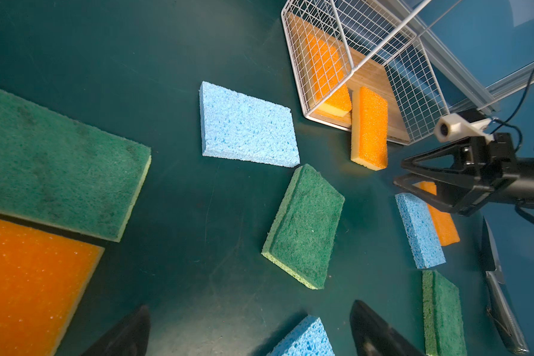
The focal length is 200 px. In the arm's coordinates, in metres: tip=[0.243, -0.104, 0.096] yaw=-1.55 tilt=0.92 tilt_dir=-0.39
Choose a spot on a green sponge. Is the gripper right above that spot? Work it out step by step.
Green sponge: pixel (53, 172)
Where the gripper would land: (202, 285)
Offset right in the picture ≈ -0.107 m
Offset up in the picture ≈ 0.067 m
Picture right, in the arm's axes = (cos(yaw), sin(yaw)) = (cos(-1.55), sin(-1.55)) = (0.021, -1.000)
Picture up, in the arm's axes = (-sin(yaw), cos(yaw)) = (1.000, 0.021)
Move = offset right × picture right + offset up × picture up = -0.107 × (0.021, -1.000) + 0.067 × (1.000, 0.021) = (0.065, 0.108) m
Target = tip + move = (0.243, -0.104) + (0.065, 0.108) = (0.308, 0.004) m
Distance to move = √(0.065² + 0.108²) = 0.126 m
Lined up (within 0.02 m)? 0.126 ≥ 0.02, so no
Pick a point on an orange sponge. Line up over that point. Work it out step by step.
Orange sponge: pixel (29, 268)
Where the gripper would land: (202, 285)
Offset right in the picture ≈ -0.104 m
Offset up in the picture ≈ 0.013 m
Picture right, in the arm's axes = (cos(yaw), sin(yaw)) = (cos(-1.55), sin(-1.55)) = (0.021, -1.000)
Picture up, in the arm's axes = (-sin(yaw), cos(yaw)) = (1.000, 0.021)
Move = offset right × picture right + offset up × picture up = -0.104 × (0.021, -1.000) + 0.013 × (1.000, 0.021) = (0.011, 0.104) m
Target = tip + move = (0.243, -0.104) + (0.011, 0.104) = (0.254, 0.000) m
Distance to move = √(0.011² + 0.104²) = 0.105 m
Lined up before moving (within 0.02 m)? 0.105 ≥ 0.02, so no
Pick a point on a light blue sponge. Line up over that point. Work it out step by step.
Light blue sponge: pixel (306, 341)
Where the gripper would land: (202, 285)
Offset right in the picture ≈ 0.094 m
Offset up in the picture ≈ -0.046 m
Picture right, in the arm's axes = (cos(yaw), sin(yaw)) = (cos(-1.55), sin(-1.55)) = (0.021, -1.000)
Picture up, in the arm's axes = (-sin(yaw), cos(yaw)) = (1.000, 0.021)
Move = offset right × picture right + offset up × picture up = 0.094 × (0.021, -1.000) + (-0.046) × (1.000, 0.021) = (-0.044, -0.095) m
Target = tip + move = (0.243, -0.104) + (-0.044, -0.095) = (0.199, -0.199) m
Distance to move = √((-0.044)² + (-0.095)²) = 0.105 m
Lined up before moving (within 0.02 m)? 0.105 ≥ 0.02, so no
